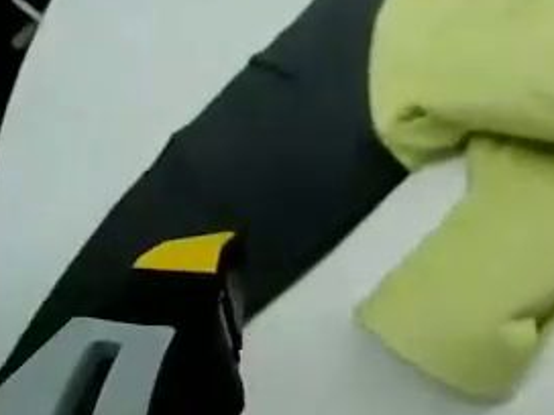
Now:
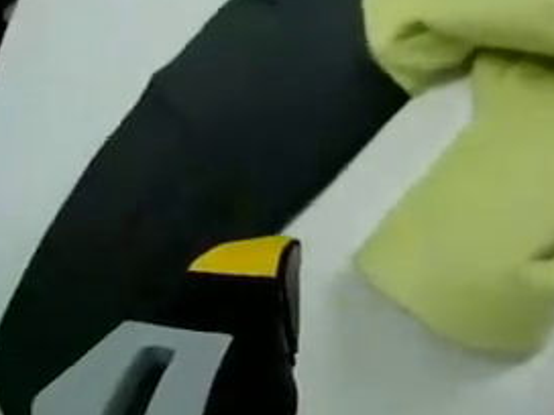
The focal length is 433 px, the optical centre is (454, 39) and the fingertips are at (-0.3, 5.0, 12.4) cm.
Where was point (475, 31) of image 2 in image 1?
[468, 117]
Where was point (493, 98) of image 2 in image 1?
[485, 175]
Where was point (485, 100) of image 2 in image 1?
[478, 177]
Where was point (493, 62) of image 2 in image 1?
[485, 143]
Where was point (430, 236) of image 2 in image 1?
[425, 296]
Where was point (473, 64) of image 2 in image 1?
[467, 145]
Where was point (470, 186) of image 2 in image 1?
[460, 254]
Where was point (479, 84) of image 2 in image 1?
[473, 162]
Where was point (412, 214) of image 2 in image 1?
[410, 274]
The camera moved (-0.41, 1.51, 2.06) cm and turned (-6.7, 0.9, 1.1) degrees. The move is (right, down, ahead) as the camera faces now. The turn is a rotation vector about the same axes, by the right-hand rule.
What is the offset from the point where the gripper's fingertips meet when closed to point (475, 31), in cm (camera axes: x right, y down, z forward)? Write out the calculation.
In image 1: (468, 117)
Lens distortion: small
Without the rotation = (468, 117) rotated by (6.7, -0.9, -1.1) degrees = (462, 65)
Disparity in y = 65 - 31 = 34 px
Pixels from centre = 65 - 39 = 26 px
Depth = (focal length · move down - pixels from centre · move ahead) / disparity = (433 · 1.51 - 26 · 2.06) / 34 = (653.83 - 53.56) / 34 = 600.27 / 34 = 17.7 cm
Right of the camera = (x - centre x) · depth / focal length = (475 - 454) · 17.7 / 433 = 0.9 cm
Down from the camera = (y - centre y) · depth / focal length = (31 - 39) · 17.7 / 433 = -0.3 cm
Offset = (right, down, depth) - fingertips = (0.9, -0.3, 17.7) - (-0.3, 5.0, 12.4) = (1.2, -5.3, 5.3) cm
Is that point where the fingertips would close? no
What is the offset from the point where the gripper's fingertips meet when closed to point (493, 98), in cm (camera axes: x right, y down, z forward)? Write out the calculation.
In image 1: (485, 175)
Lens distortion: too large to triangulate
Depth by eye ≈ 17.4 cm
Right of the camera = (x - centre x) · depth / focal length = (493 - 454) · 17.4 / 433 = 1.6 cm
Down from the camera = (y - centre y) · depth / focal length = (98 - 39) · 17.4 / 433 = 2.4 cm
Offset = (right, down, depth) - fingertips = (1.6, 2.4, 17.4) - (-0.3, 5.0, 12.4) = (1.9, -2.6, 5.0) cm
Is that point where the fingertips would close? no
